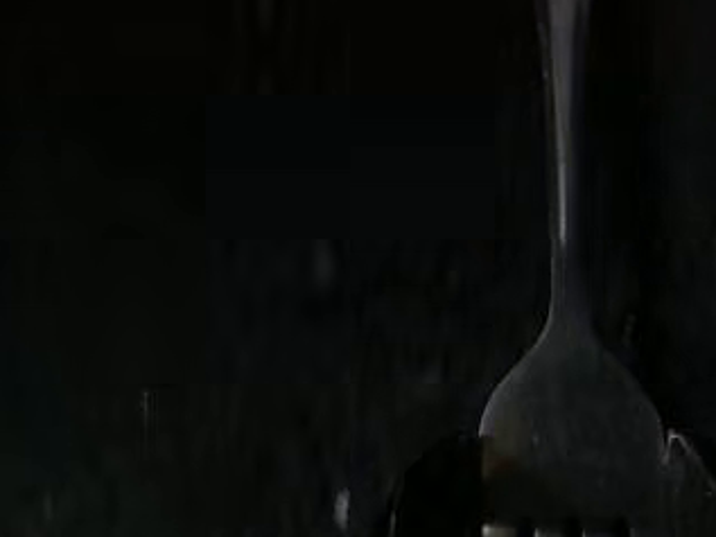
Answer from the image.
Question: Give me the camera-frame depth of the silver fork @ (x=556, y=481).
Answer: 10.8 centimeters

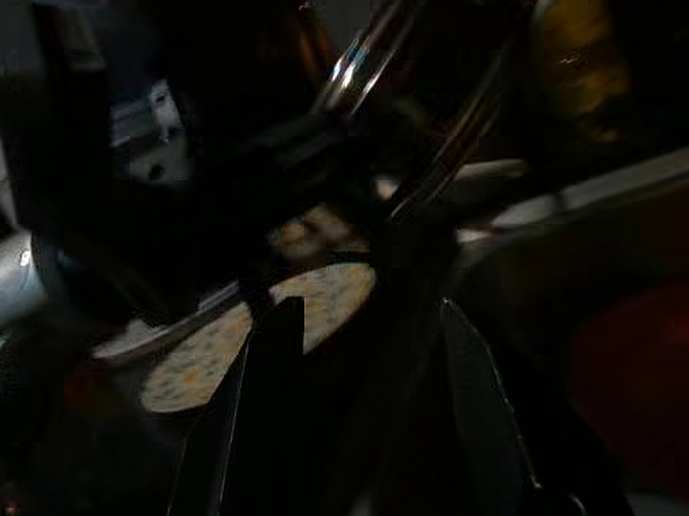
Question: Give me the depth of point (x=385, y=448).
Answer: 27.0 centimeters

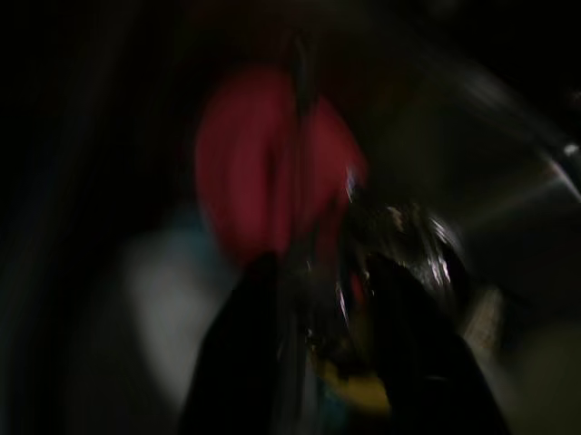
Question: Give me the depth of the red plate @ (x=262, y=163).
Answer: 28.7 centimeters

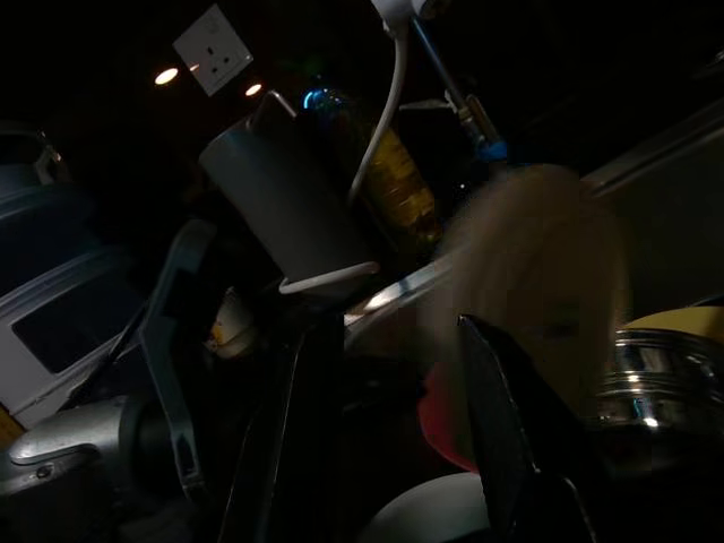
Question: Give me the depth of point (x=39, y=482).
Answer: 19.9 centimeters

